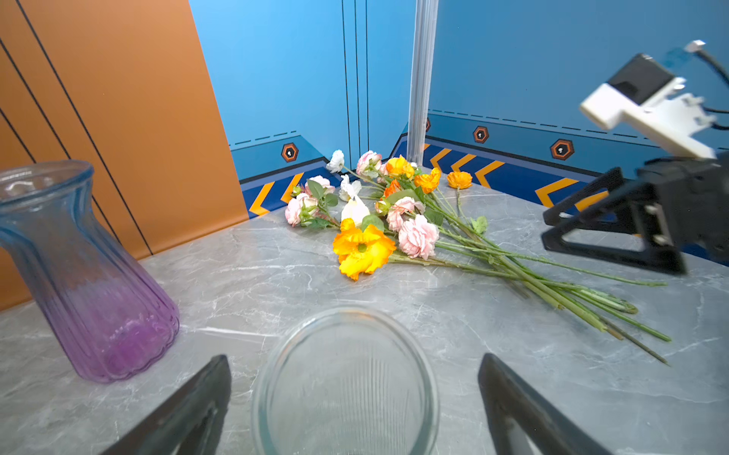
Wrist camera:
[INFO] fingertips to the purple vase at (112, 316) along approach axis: 5.8 in
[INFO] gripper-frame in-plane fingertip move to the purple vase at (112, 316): left: 10.3 in and down: 4.9 in
